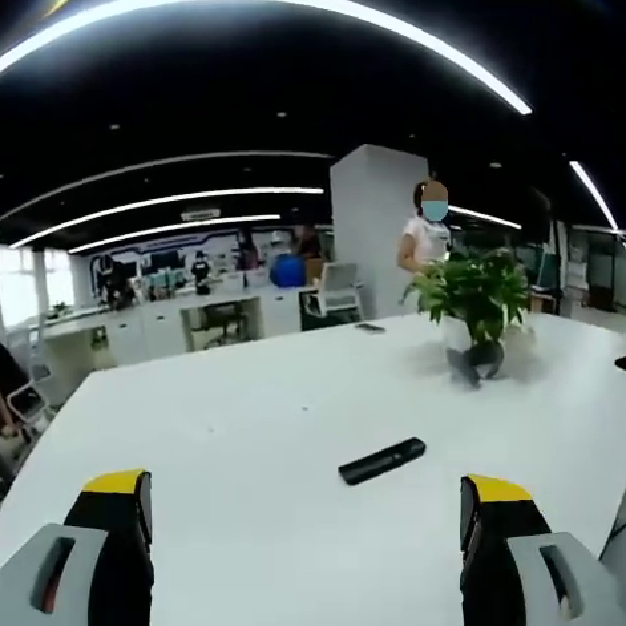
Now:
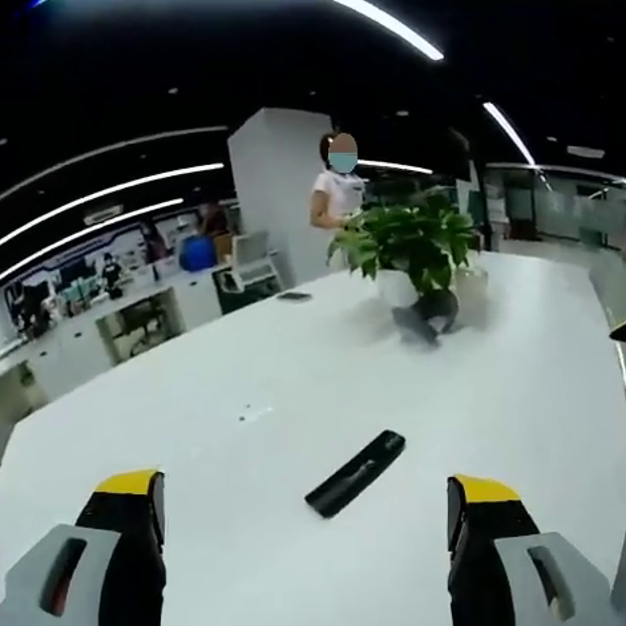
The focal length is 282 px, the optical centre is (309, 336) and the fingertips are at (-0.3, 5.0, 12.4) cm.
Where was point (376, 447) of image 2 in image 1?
[403, 447]
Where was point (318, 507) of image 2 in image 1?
[347, 477]
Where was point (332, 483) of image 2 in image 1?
[362, 462]
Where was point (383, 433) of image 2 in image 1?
[411, 439]
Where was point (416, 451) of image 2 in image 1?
[435, 458]
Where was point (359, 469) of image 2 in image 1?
[386, 458]
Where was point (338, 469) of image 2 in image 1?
[369, 455]
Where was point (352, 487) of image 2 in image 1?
[378, 469]
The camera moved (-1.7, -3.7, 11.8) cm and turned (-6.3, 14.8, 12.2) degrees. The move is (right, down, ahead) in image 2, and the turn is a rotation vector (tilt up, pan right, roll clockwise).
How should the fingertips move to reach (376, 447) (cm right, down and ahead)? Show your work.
Match in image 1: (403, 447)
Lens distortion: noticeable, but triangulation still works here
Without the rotation = (403, 447) rotated by (6.3, -14.8, -12.2) degrees = (342, 395)
Disparity in y = 395 - 447 = -52 px
Pixels from centre = 395 - 336 = 59 px
Depth = (focal length * move down - pixels from centre * move ahead) / disparity = (282 * (-3.7) - 59 * 11.8) / (-52) = (-1043.4 - 696.2) / (-52) = -1739.6 / (-52) = 33.5 cm
Right of the camera: about 8.6 cm
Down from the camera: about 14.3 cm
Offset = (right, down, depth) - fingertips = (8.6, 14.3, 33.5) - (-0.3, 5.0, 12.4) = (8.9, 9.3, 21.1) cm
Between the fingers? no
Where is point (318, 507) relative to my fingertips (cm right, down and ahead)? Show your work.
Match in image 1: (347, 477)
Lens distortion: too large to triangulate
Depth: about 27.4 cm
Right of the camera: about 1.0 cm
Down from the camera: about 19.2 cm
Offset = (right, down, depth) - fingertips = (1.0, 19.2, 27.4) - (-0.3, 5.0, 12.4) = (1.3, 14.2, 15.0) cm
Between the fingers? no
